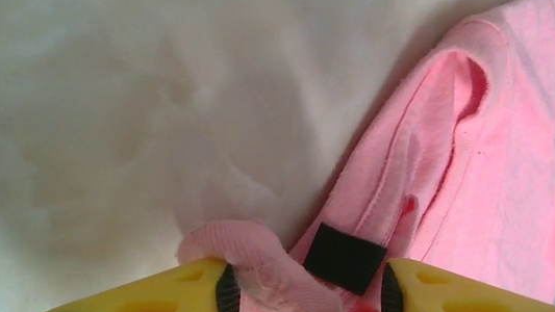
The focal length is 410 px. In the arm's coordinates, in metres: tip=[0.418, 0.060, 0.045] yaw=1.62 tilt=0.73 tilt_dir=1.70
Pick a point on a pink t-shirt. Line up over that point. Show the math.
Pink t-shirt: pixel (523, 145)
Where the gripper would land: (298, 266)
Error right in the image: about 0.171 m
Error up in the image: about -0.026 m (measured parallel to the ground, though from here the point appears above the landing spot)
Image right, in the arm's axes = (cos(yaw), sin(yaw)) = (cos(1.62), sin(1.62)) = (-0.049, 0.999)
Image up, in the arm's axes = (-sin(yaw), cos(yaw)) = (-0.999, -0.049)
Move = error right * image right + error up * image up = 0.171 * (-0.049, 0.999) + (-0.026) * (-0.999, -0.049) = (0.018, 0.172) m
Target = tip + move = (0.418, 0.060) + (0.018, 0.172) = (0.436, 0.232) m
Length of the move = sqrt(0.018^2 + 0.172^2) = 0.173 m
Lined up before the move (within 0.02 m)? 0.173 >= 0.02, so no
